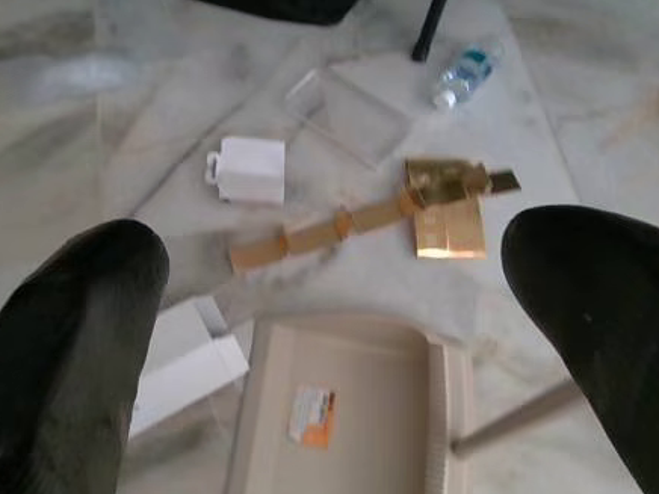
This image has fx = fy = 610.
Which object has the greater depth, the dustpan at (340, 440) or pixel (109, 37)? That's pixel (109, 37).
How long would a straight line from pixel (650, 37) to the dustpan at (340, 440) be? About 749 mm.
Estimate the extra distance from the camera to pixel (650, 37) compared with pixel (498, 308). 190 mm.
What's the range from the camera to pixel (516, 337)? Estimated at 721 mm.
Estimate the real-world distance between pixel (516, 337) and pixel (109, 37). Roughly 699 mm in a straight line.
From the camera, how far is pixel (289, 402)? Its depth is about 663 mm.
What's the camera's distance to pixel (300, 97)? 843 mm.
